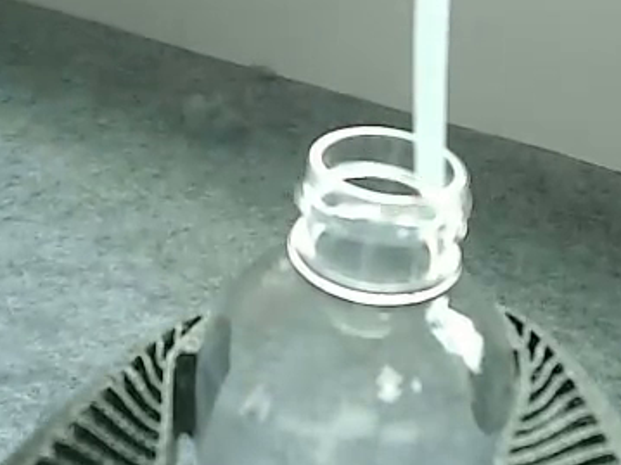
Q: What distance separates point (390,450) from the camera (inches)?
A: 3.7 inches
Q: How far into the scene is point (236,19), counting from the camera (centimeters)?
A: 51.4 centimeters
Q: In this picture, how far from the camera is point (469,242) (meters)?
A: 0.380 meters
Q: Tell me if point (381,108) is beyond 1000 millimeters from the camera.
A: No
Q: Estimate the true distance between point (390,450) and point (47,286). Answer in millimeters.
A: 262 millimeters
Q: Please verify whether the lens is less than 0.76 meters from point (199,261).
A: Yes
